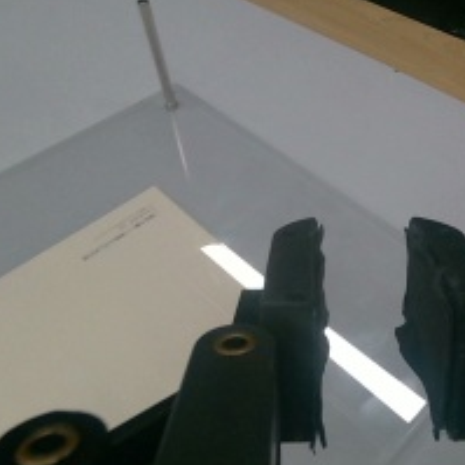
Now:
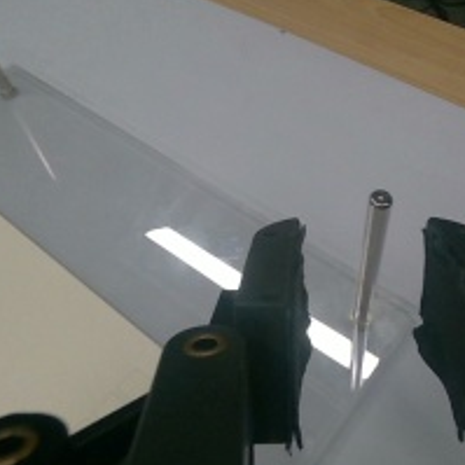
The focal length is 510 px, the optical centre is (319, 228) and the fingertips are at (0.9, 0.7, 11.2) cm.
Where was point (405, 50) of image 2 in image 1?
out of view
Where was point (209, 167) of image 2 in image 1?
[338, 178]
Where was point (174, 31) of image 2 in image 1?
[304, 64]
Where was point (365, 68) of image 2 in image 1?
out of view
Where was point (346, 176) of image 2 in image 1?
[449, 196]
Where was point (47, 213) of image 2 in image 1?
[207, 204]
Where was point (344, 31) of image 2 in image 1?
[445, 73]
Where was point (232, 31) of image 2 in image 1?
[353, 67]
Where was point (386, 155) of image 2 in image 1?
out of view
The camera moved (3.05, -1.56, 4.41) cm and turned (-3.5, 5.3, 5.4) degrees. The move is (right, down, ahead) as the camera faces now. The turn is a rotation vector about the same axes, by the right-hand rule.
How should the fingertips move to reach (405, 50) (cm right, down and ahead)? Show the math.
In image 1: out of view, so can't triangulate
Depth ≈ 32.4 cm
Right of the camera = (x - centre x) × depth / focal length = (405 - 319) × 32.4 / 510 = 5.5 cm
Down from the camera = (y - centre y) × depth / focal length = (50 - 228) × 32.4 / 510 = -11.3 cm
From the fingertips = (right, down, depth) - fingertips = (5.5, -11.3, 32.4) - (0.9, 0.7, 11.2) = (4.6, -12.0, 21.2) cm
Would closing now pinch that exact spot? no
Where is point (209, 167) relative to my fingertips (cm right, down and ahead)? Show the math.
In image 1: (338, 178)
Lens distortion: small
With the camera's turn undone = (338, 178) rotated by (3.5, -5.3, -5.4) degrees = (284, 147)
Shift in x = 284 - 209 = 75 px
Pixels from centre = 284 - 319 = -35 px
Depth = (focal length × move right - pixels from centre × move ahead) / shift = (510 × 3.05 - (-35) × 4.41) / 75 = (1555.5 - (-154.35)) / 75 = 1709.85 / 75 = 22.8 cm
Right of the camera = (x - centre x) × depth / focal length = (209 - 319) × 22.8 / 510 = -4.9 cm
Down from the camera = (y - centre y) × depth / focal length = (167 - 228) × 22.8 / 510 = -2.7 cm
From the fingertips = (right, down, depth) - fingertips = (-4.9, -2.7, 22.8) - (0.9, 0.7, 11.2) = (-5.8, -3.4, 11.6) cm
Would closing now pinch that exact spot? no
